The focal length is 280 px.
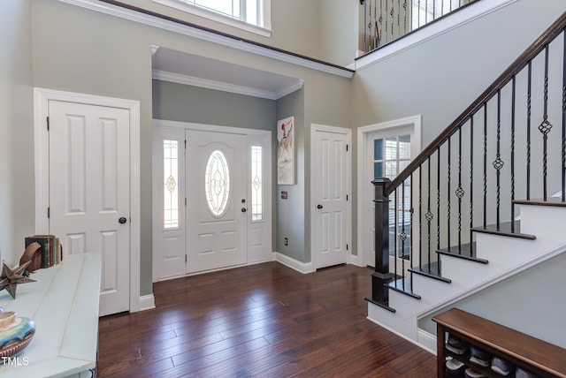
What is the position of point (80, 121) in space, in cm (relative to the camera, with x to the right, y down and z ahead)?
(-188, -63, 261)

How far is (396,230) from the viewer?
3.79 m

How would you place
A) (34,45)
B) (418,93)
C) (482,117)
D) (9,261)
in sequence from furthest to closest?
(418,93)
(482,117)
(34,45)
(9,261)

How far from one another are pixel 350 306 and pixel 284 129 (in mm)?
2622

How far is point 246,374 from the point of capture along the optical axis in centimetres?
194

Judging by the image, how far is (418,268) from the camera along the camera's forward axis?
231 cm

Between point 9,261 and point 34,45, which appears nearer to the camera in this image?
point 9,261

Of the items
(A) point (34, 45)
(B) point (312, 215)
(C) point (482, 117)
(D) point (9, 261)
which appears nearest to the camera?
(D) point (9, 261)

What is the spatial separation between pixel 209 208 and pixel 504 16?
3.96m

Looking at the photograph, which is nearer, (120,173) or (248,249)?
(120,173)

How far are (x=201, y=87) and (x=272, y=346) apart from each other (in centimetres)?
334

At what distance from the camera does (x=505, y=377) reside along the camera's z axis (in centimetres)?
162

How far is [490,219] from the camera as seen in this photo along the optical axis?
281 cm

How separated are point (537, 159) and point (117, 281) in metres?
4.07

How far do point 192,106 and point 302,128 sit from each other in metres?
1.55

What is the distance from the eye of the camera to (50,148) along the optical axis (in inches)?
98.5

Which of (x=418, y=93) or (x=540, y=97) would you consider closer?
(x=540, y=97)

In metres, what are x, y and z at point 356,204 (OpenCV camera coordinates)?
(1.13, 0.24, 4.30)

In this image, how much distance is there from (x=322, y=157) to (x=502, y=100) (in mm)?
2109

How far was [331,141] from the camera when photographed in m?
4.17

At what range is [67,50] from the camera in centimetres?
252

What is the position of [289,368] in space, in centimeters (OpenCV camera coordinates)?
(5, 128, 200)

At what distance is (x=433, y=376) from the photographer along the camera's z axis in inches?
75.6
